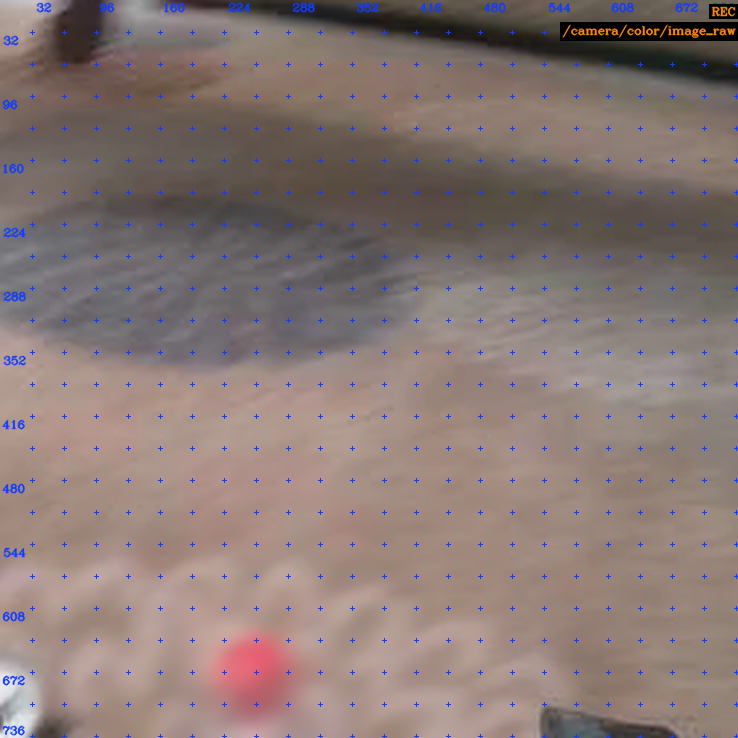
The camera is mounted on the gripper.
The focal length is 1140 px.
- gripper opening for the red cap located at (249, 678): 3.4 cm
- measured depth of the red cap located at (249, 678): 47.5 cm
